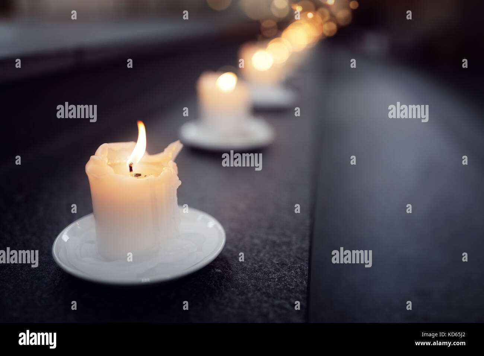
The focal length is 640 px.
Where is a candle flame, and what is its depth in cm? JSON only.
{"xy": [138, 146], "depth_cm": 50.4}
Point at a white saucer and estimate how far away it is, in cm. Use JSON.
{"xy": [145, 272], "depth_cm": 47.6}
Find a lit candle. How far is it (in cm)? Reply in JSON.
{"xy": [133, 196], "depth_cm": 48.2}
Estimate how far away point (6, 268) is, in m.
0.521
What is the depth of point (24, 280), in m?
0.503
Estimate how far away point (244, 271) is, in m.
0.528
